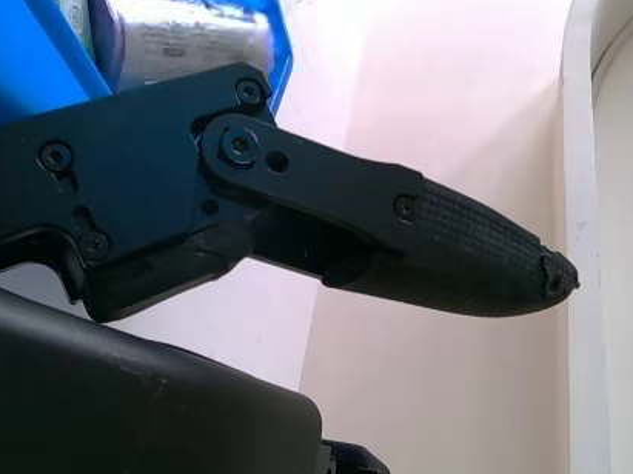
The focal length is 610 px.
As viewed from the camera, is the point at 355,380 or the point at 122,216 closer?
the point at 122,216

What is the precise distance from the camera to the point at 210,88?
8.6 cm

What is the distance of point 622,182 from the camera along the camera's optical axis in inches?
20.19

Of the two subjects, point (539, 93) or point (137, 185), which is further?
point (539, 93)

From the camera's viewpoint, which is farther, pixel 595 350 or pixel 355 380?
pixel 355 380

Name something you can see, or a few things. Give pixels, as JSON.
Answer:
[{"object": "packet", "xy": [179, 30]}]

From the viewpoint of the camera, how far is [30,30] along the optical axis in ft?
0.563

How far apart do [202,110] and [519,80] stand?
0.577 metres

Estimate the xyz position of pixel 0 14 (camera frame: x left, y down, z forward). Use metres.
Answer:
(0.091, -0.064, 0.170)

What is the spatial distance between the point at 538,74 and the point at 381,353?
0.313 meters

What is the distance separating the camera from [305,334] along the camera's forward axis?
538 millimetres

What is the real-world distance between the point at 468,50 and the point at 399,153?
0.448ft

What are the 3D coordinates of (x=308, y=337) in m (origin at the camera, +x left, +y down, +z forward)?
(0.008, 0.090, 0.538)

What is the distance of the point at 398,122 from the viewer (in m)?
0.622

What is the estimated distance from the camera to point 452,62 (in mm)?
635

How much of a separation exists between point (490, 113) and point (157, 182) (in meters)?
0.563

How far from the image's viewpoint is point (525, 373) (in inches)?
18.63

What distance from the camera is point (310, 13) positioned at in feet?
1.711
